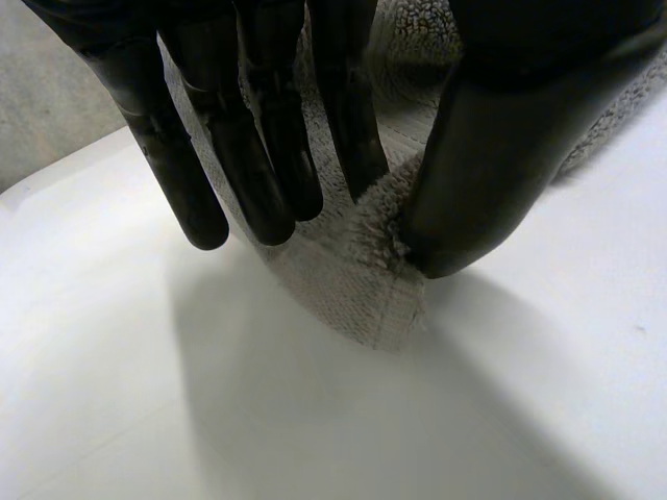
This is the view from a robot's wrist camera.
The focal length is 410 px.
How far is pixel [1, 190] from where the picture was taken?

53.7 cm

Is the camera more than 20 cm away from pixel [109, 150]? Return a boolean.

True

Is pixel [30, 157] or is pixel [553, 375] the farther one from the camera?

Pixel [30, 157]

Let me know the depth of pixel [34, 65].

49.7 cm

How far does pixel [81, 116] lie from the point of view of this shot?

53.9 cm

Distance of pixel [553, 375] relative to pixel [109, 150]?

51.3 cm

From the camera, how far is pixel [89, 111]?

54.0 cm

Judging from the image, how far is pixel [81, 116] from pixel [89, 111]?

1.1 cm

